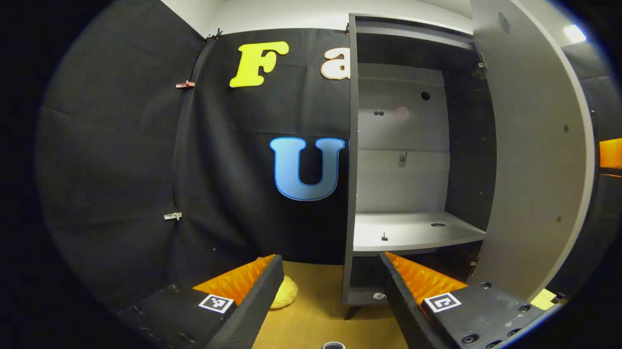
In the real scene, the grey cabinet at x=355, y=185 and point x=376, y=223 are separated by twenty-three centimetres, point to point.
Comparing point x=476, y=112 with point x=241, y=70, the nearer to the camera is point x=476, y=112.
In this photo, of point x=376, y=223 and point x=417, y=202, the one closer to the camera is point x=376, y=223.
Of point x=325, y=272 and point x=361, y=161, nearest the camera position is point x=361, y=161.
Taking depth into account, point x=361, y=161 and point x=417, y=202 are twenty-seven centimetres apart.
The distance between the lens and point x=468, y=99 is forty-three centimetres.
